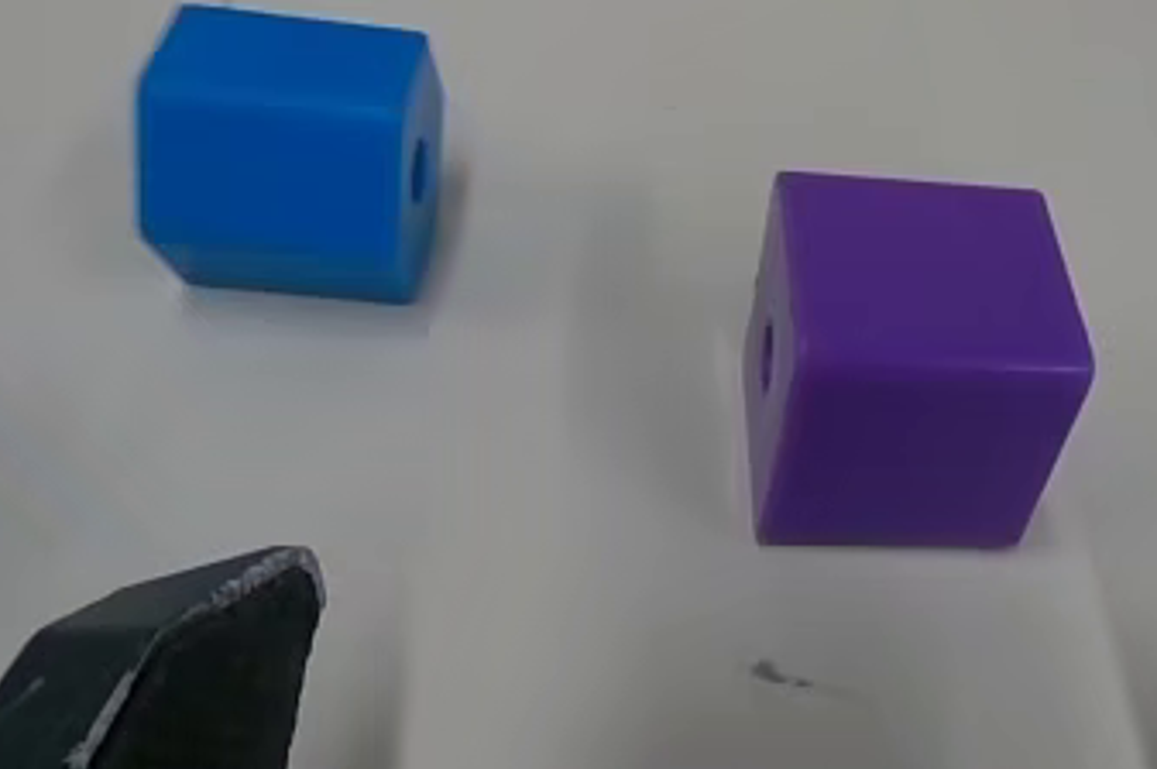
How broad is the blue block @ <290, 149> (cm)?

3.4

What is the direct line distance between the purple block @ <914, 355> and the blue block @ <290, 149> (cm)?

7.4

